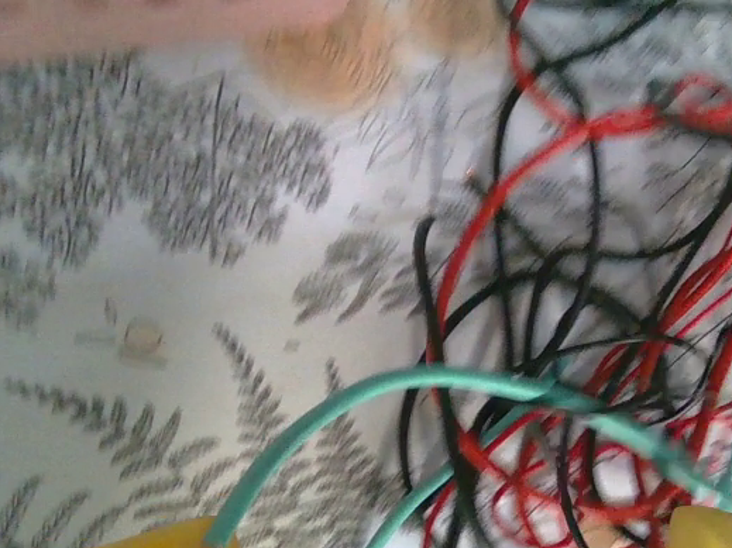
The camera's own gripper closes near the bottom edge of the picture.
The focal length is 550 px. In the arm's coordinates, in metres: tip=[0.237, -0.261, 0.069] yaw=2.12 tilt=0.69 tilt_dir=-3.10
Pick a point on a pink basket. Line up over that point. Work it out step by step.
Pink basket: at (24, 28)
Spot straight below the gripper: (377, 499)
Error right in the image ≈ -0.078 m
Error up in the image ≈ 0.099 m
Image right, in the arm's axes = (cos(yaw), sin(yaw)) = (cos(2.12), sin(2.12)) = (-0.522, 0.853)
Image up, in the arm's axes = (-sin(yaw), cos(yaw)) = (-0.853, -0.522)
Move = error right × image right + error up × image up = -0.078 × (-0.522, 0.853) + 0.099 × (-0.853, -0.522) = (-0.044, -0.118) m
New position = tip + move = (0.237, -0.261) + (-0.044, -0.118) = (0.193, -0.379) m
Length of the move = √((-0.044)² + (-0.118)²) = 0.126 m
Lined up before moving (within 0.02 m)? 0.126 ≥ 0.02, so no
